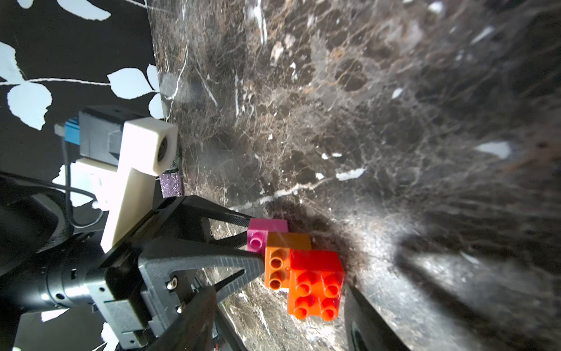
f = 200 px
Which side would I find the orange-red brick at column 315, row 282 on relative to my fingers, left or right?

right

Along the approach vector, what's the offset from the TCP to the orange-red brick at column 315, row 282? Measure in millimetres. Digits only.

15

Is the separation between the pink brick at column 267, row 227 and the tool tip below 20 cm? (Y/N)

Y

